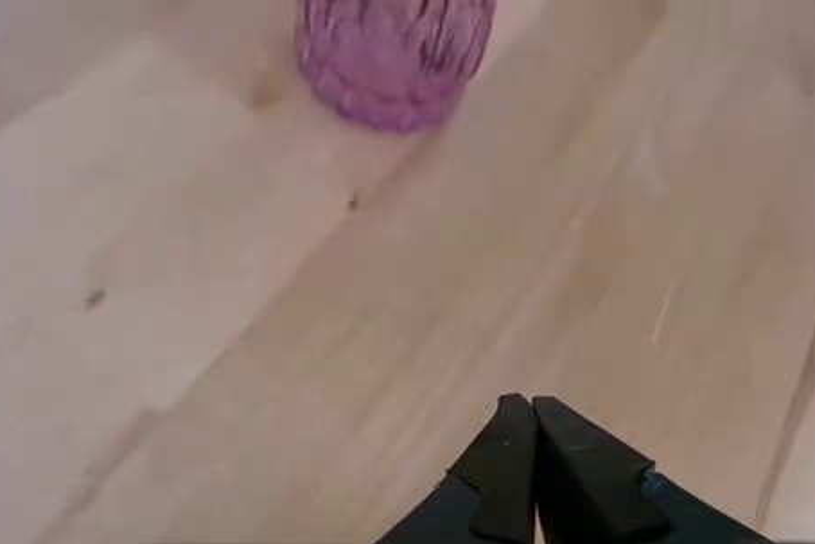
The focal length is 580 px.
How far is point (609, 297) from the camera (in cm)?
22.5
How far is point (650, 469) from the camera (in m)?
0.074
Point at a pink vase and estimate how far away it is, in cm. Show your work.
Location: (390, 52)
Edge pixels: (300, 65), (478, 65)
Size in the image = 478 - 300 = 178 px
Actual size: about 6.4 cm
Depth = focal length * actual size / size in the image = 580 * 6.4 / 178 = 20.9 cm
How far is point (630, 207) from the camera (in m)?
0.245
